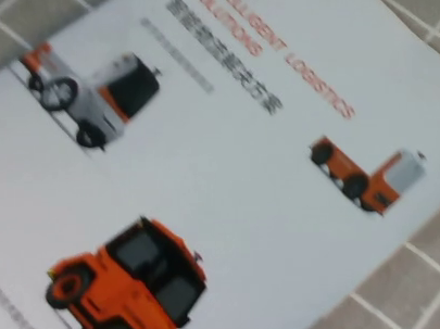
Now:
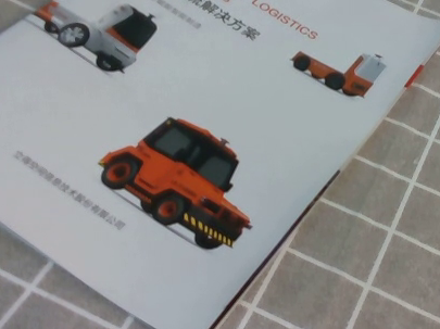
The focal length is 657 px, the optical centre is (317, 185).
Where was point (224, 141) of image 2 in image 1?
[196, 256]
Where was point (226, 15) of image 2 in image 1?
[248, 76]
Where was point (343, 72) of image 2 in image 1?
[370, 174]
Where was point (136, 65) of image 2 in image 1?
[121, 141]
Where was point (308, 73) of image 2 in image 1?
[325, 170]
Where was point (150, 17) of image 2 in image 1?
[155, 74]
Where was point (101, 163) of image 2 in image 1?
[50, 272]
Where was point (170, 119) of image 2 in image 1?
[142, 219]
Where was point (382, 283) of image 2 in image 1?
out of view
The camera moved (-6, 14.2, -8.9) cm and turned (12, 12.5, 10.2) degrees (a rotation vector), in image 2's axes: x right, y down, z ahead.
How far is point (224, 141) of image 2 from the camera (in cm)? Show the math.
Same point in image 1: (196, 256)
Lens distortion: small
Corrected for the turn = (196, 256) rotated by (-12, -12.5, -10.2) degrees = (58, 448)
Shift in y = 448 - 141 = 307 px
Pixels from centre = 448 - 185 = 263 px
Depth = (focal length * move down - pixels from centre * move ahead) / shift = (657 * 14.2 - 263 * (-8.9)) / 307 = (9329.4 - (-2340.7)) / 307 = 11670.1 / 307 = 38.0 cm
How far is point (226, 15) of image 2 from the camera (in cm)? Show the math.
Same point in image 1: (248, 76)
Lens distortion: small
Corrected for the turn = (248, 76) rotated by (-12, -12.5, -10.2) degrees = (92, 240)
Shift in y = 240 - 15 = 225 px
Pixels from centre = 240 - 185 = 55 px
Depth = (focal length * move down - pixels from centre * move ahead) / shift = (657 * 14.2 - 55 * (-8.9)) / 225 = (9329.4 - (-489.5)) / 225 = 9818.9 / 225 = 43.6 cm
